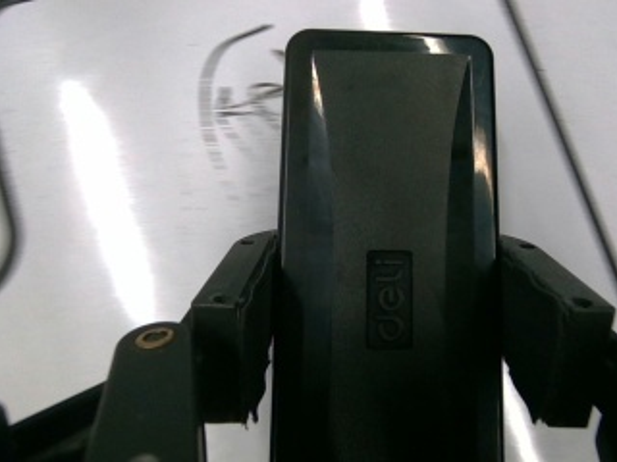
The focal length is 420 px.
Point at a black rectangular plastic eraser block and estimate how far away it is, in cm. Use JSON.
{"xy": [388, 360], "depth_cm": 7.7}
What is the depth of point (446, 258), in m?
0.08
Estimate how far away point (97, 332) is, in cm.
11.2
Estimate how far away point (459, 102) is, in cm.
8.3
